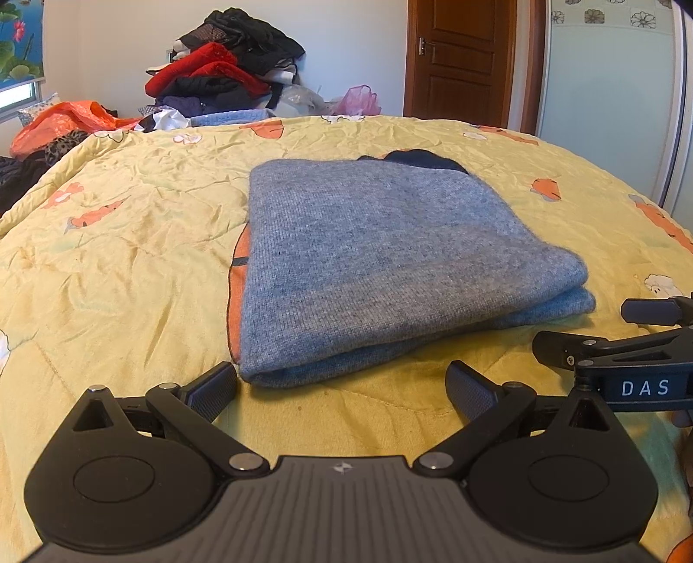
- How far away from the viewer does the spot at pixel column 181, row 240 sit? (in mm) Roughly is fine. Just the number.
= 246
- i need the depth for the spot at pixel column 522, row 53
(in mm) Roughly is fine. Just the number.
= 1780
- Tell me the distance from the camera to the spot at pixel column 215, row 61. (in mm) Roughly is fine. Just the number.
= 1310
